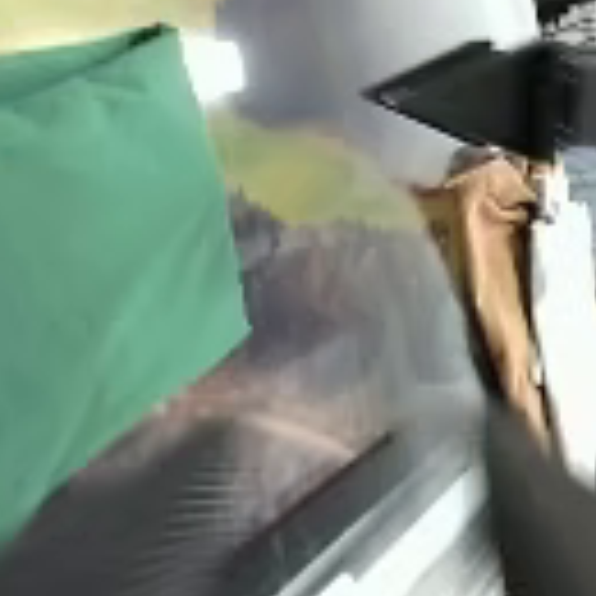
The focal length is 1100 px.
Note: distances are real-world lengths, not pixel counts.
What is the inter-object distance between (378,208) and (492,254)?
0.622 feet

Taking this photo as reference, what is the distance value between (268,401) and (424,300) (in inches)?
9.88

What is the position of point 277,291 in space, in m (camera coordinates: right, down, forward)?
(-0.013, -0.004, 0.704)

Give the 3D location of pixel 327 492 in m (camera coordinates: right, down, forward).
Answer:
(0.020, 0.130, 0.740)

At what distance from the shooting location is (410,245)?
0.88 meters

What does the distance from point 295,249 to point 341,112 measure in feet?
0.42

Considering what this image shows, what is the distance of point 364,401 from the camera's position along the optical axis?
79.5 centimetres

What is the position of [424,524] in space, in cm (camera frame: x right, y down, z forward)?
(9.7, 17.5, 85.0)

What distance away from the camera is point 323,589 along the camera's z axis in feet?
2.38

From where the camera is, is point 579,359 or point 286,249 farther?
point 579,359

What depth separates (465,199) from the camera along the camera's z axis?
942 millimetres

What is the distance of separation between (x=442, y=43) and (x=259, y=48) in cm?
31.4

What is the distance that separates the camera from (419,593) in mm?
835

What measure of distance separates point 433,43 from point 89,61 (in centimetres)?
48.6

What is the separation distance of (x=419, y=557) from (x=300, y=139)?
0.33 meters

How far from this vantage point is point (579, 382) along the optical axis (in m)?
1.07

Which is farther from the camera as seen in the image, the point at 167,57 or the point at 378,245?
the point at 378,245

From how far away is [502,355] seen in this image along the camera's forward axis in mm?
997

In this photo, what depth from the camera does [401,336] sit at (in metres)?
0.86

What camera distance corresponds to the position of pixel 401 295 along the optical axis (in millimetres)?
861
